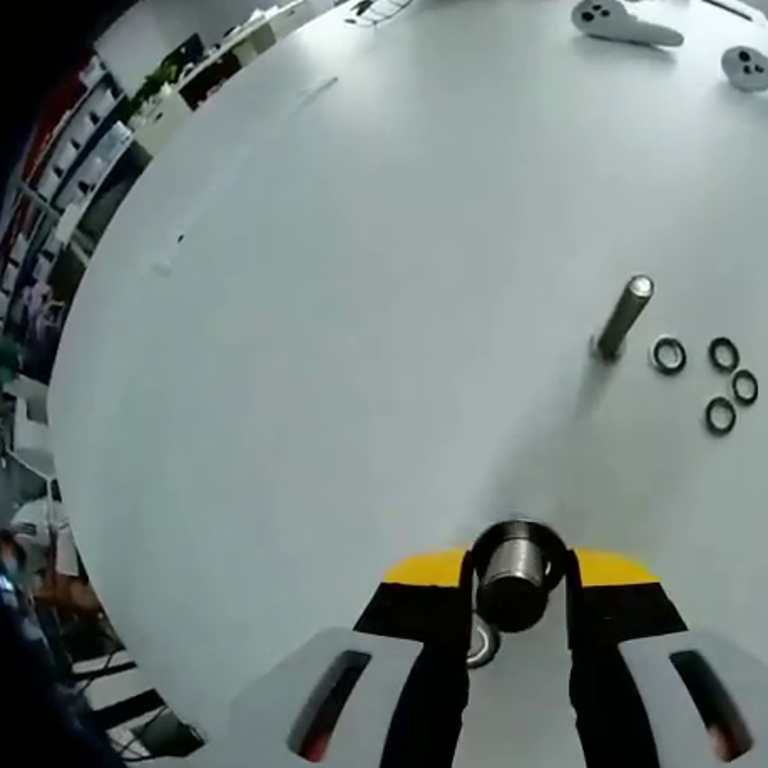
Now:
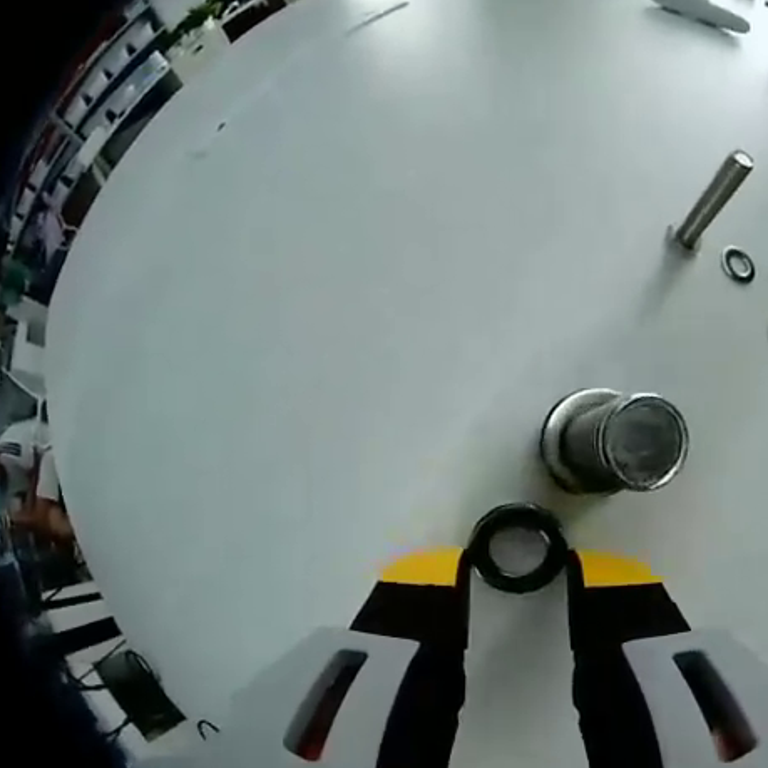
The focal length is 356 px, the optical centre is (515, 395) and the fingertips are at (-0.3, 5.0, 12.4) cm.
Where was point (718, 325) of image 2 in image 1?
[648, 422]
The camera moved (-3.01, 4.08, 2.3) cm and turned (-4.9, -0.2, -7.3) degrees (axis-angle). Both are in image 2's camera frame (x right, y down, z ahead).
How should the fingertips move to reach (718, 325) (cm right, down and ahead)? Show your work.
Match in image 1: (648, 422)
Lens distortion: too large to triangulate
Depth ≈ 14.1 cm
Right of the camera ≈ 9.3 cm
Down from the camera ≈ -3.2 cm
From the fingertips = (right, down, depth) - fingertips = (9.3, -3.2, 14.1) - (-0.3, 5.0, 12.4) = (9.6, -8.2, 1.7) cm
Between the fingers? no
